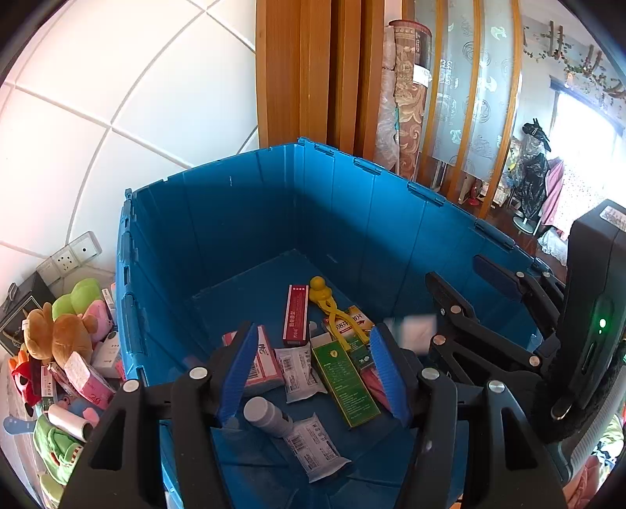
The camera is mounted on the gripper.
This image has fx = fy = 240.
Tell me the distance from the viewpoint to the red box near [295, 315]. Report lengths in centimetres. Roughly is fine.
The depth is 47 centimetres.
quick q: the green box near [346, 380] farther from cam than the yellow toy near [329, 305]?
No
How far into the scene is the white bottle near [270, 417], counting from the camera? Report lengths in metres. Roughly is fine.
About 0.29 metres.
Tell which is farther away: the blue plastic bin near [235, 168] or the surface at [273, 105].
It would be the surface at [273, 105].
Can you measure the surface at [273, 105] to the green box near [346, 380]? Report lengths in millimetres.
Looks like 680 millimetres.
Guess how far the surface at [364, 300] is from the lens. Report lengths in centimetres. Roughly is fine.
The camera is 49 centimetres from the surface at [364, 300].
